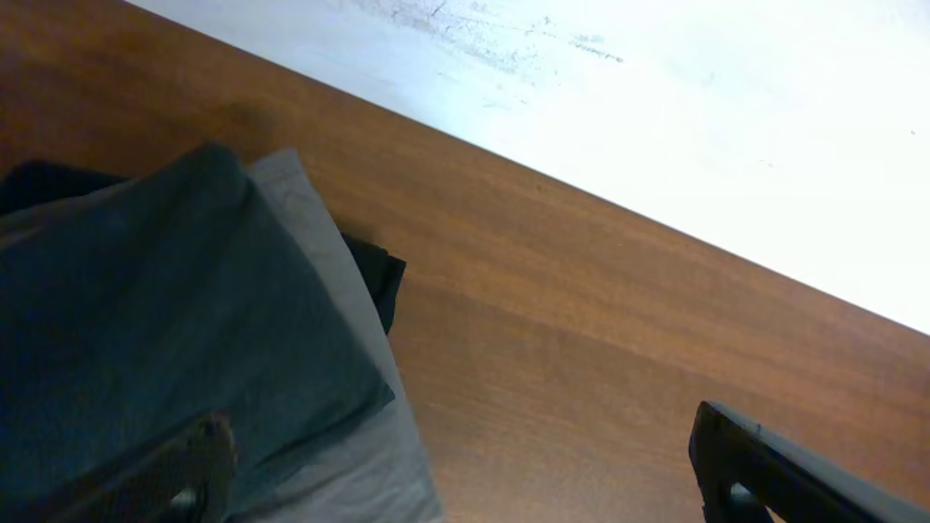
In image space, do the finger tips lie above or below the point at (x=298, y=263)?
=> The finger tips appear below the point at (x=298, y=263) in the image.
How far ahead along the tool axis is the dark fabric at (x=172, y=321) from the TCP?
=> The forward distance from the fingertips along the gripper's axis to the dark fabric at (x=172, y=321) is 13.3cm.
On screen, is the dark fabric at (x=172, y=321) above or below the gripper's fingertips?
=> In the shot, the dark fabric at (x=172, y=321) is above the gripper's fingertips.
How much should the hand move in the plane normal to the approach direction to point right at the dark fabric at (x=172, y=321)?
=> The alignment correction needed for the dark fabric at (x=172, y=321) in the end effector's frame is 15.2cm left and 6.2cm down.
